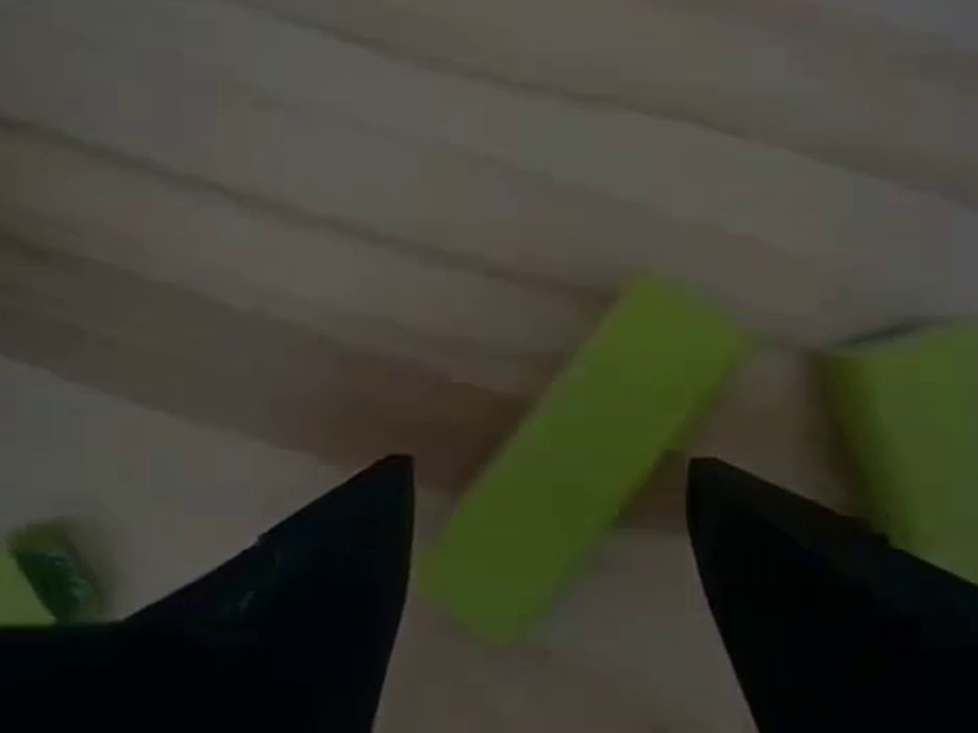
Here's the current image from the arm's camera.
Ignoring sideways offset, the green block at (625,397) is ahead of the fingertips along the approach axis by 0.8 inches.
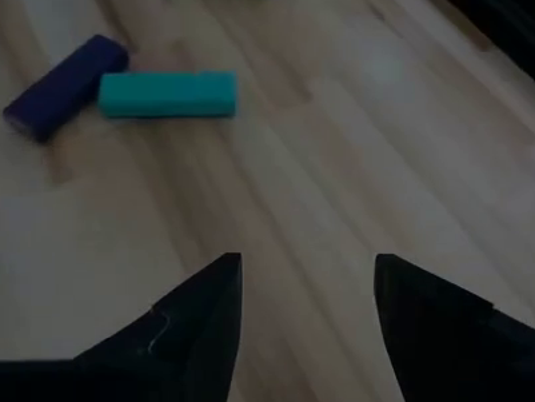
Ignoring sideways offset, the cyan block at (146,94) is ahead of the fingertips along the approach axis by 5.9 inches.
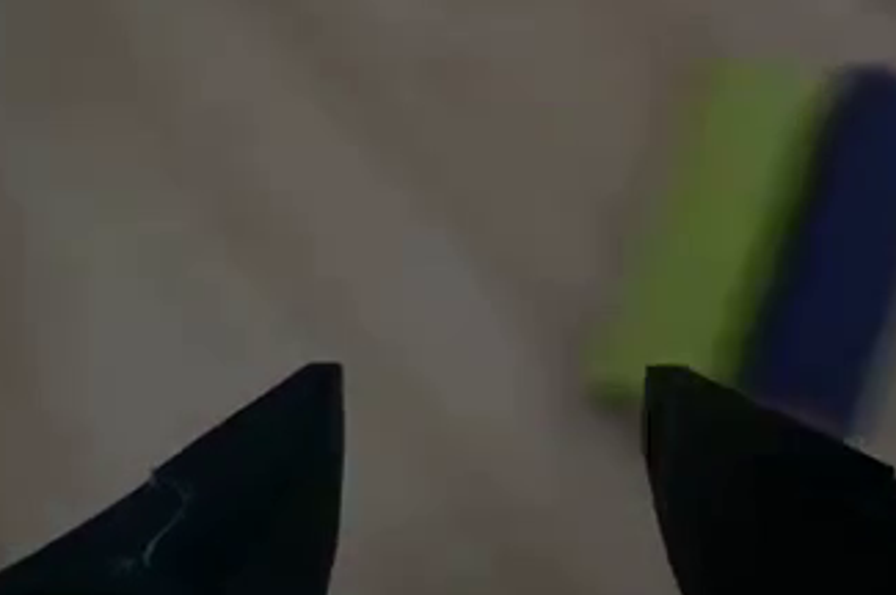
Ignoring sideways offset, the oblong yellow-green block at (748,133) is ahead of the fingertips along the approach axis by 3.2 inches.
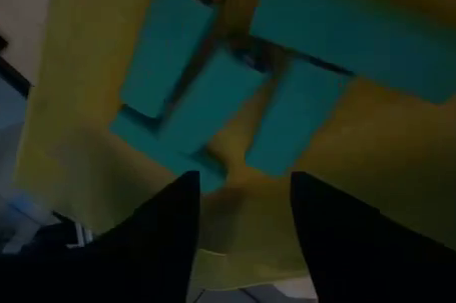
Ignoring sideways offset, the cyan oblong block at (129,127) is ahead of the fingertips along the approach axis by 2.3 inches.
